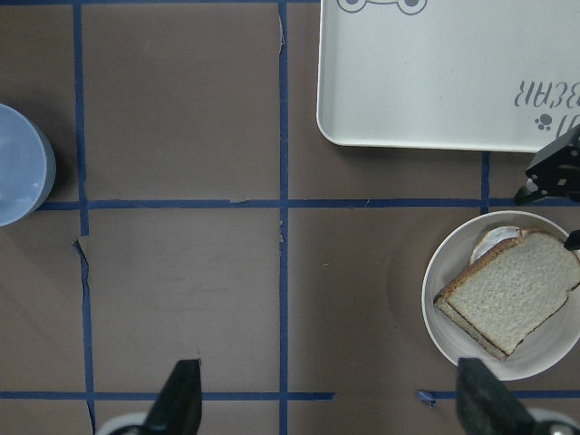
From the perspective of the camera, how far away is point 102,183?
50.5 cm

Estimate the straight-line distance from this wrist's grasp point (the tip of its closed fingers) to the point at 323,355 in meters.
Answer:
0.376

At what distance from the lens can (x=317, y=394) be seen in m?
0.522

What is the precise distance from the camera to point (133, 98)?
49.8cm

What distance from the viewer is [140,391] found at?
0.523m

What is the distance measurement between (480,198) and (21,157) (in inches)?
21.53

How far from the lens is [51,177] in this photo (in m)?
0.476

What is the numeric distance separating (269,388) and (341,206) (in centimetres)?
24.2

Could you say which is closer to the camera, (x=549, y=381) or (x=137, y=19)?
(x=137, y=19)

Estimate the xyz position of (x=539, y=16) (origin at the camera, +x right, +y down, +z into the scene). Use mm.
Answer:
(289, -237, 489)

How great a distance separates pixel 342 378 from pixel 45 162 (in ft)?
1.392

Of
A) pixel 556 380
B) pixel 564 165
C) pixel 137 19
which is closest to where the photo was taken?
pixel 564 165

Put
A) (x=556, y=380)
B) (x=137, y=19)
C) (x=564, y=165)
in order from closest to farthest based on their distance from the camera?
(x=564, y=165) → (x=137, y=19) → (x=556, y=380)

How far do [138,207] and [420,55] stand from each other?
0.380m

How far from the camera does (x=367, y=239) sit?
50.9cm

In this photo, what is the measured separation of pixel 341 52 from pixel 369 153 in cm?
12.3

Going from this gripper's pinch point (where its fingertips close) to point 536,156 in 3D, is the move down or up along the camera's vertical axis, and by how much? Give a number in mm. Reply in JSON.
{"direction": "up", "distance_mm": 112}

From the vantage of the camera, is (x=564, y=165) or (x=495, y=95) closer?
(x=564, y=165)

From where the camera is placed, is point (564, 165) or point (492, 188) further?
point (492, 188)

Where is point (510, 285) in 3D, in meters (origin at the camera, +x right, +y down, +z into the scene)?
(0.244, 0.074, 0.470)

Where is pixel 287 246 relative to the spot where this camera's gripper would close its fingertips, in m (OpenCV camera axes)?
(-0.018, -0.025, 0.349)

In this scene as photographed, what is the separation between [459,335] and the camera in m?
0.509

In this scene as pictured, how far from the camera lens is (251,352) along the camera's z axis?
0.519m

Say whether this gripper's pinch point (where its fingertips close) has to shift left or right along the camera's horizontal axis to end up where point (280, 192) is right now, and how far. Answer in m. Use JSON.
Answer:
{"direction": "left", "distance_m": 0.027}

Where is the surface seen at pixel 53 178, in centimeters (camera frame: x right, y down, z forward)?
(-27.4, -4.7, 48.3)

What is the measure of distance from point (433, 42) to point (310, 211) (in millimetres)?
245

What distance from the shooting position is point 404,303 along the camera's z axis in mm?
516
